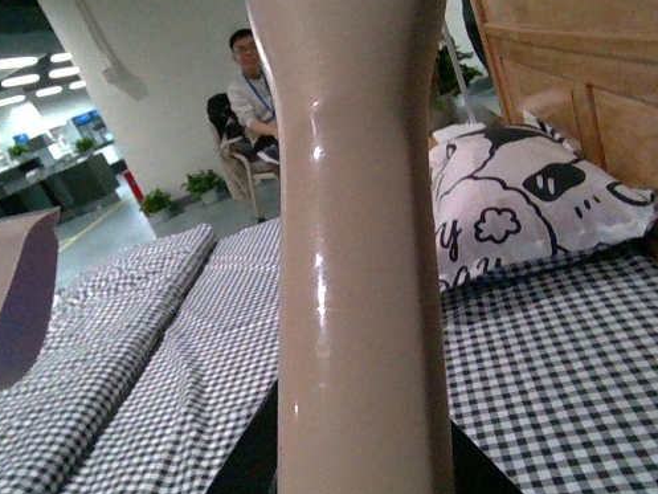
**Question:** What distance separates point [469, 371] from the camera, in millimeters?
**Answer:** That's 743 millimeters.

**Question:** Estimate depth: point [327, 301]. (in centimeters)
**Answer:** Around 7.2 centimeters.

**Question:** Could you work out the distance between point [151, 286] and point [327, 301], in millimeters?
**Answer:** 1451 millimeters or so.

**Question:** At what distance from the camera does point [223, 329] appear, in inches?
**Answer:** Depth: 45.6 inches.

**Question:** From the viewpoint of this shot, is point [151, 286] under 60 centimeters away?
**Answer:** Nope

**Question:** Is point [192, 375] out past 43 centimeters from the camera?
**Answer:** Yep

